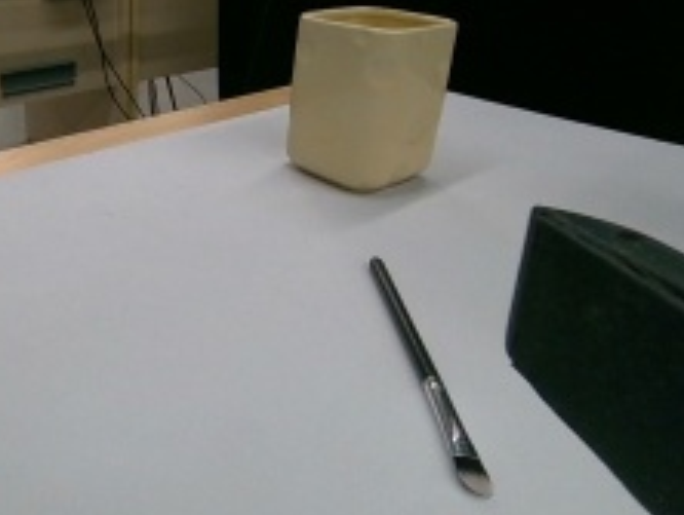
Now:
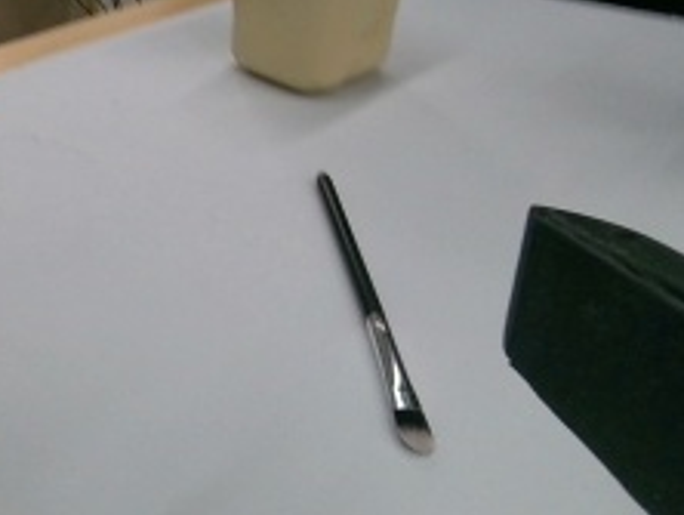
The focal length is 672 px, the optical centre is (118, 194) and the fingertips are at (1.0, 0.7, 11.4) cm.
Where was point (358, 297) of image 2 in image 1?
[413, 362]
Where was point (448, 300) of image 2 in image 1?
[497, 370]
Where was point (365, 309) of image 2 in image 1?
[421, 373]
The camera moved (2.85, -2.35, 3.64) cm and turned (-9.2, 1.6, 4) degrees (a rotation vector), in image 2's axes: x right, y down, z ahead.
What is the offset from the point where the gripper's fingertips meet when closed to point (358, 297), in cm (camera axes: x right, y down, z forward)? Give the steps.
In image 1: (413, 362)
Lens distortion: small
With the camera's turn undone = (413, 362) rotated by (9.2, -1.6, -4) degrees = (391, 230)
Shift in y = 230 - 297 = -67 px
Pixels from centre = 230 - 194 = 36 px
Depth = (focal length · move down - pixels from centre · move ahead) / shift = (672 · (-2.35) - 36 · 3.64) / (-67) = (-1579.2 - 131.04) / (-67) = -1710.24 / (-67) = 25.5 cm
Right of the camera = (x - centre x) · depth / focal length = (358 - 118) · 25.5 / 672 = 9.1 cm
Down from the camera = (y - centre y) · depth / focal length = (297 - 194) · 25.5 / 672 = 3.9 cm
Offset = (right, down, depth) - fingertips = (9.1, 3.9, 25.5) - (1.0, 0.7, 11.4) = (8.1, 3.2, 14.1) cm
Between the fingers? no
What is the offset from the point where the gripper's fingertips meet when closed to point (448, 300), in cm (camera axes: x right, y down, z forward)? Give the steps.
In image 1: (497, 370)
Lens distortion: small
With the camera's turn undone = (497, 370) rotated by (9.2, -1.6, -4) degrees = (471, 232)
Shift in y = 232 - 300 = -68 px
Pixels from centre = 232 - 194 = 38 px
Depth = (focal length · move down - pixels from centre · move ahead) / shift = (672 · (-2.35) - 38 · 3.64) / (-68) = (-1579.2 - 138.32) / (-68) = -1717.52 / (-68) = 25.3 cm
Right of the camera = (x - centre x) · depth / focal length = (448 - 118) · 25.3 / 672 = 12.4 cm
Down from the camera = (y - centre y) · depth / focal length = (300 - 194) · 25.3 / 672 = 4.0 cm
Offset = (right, down, depth) - fingertips = (12.4, 4.0, 25.3) - (1.0, 0.7, 11.4) = (11.4, 3.3, 13.9) cm
Between the fingers? no
